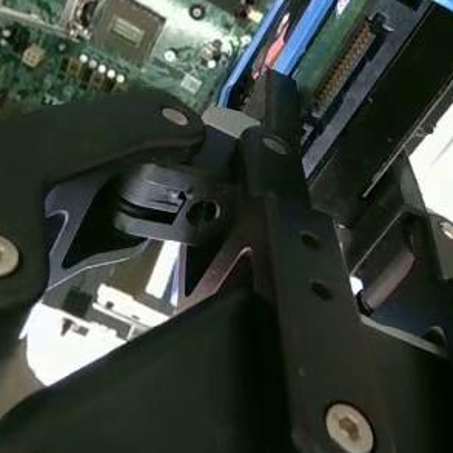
* **the processor chip @ (125, 25) grasp width:** 4.3 centimetres
* **the processor chip @ (125, 25) camera distance:** 43.1 centimetres
